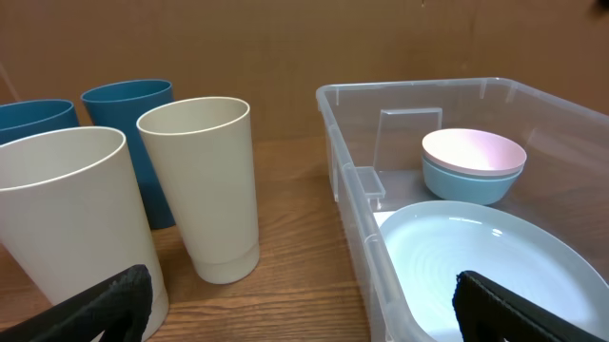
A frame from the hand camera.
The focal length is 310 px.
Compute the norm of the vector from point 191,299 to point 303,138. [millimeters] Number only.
388
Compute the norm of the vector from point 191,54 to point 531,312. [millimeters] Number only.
572
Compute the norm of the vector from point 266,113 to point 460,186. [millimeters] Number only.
368
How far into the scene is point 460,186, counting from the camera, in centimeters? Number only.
36.7
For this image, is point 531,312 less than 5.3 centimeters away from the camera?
no
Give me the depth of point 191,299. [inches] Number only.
11.5
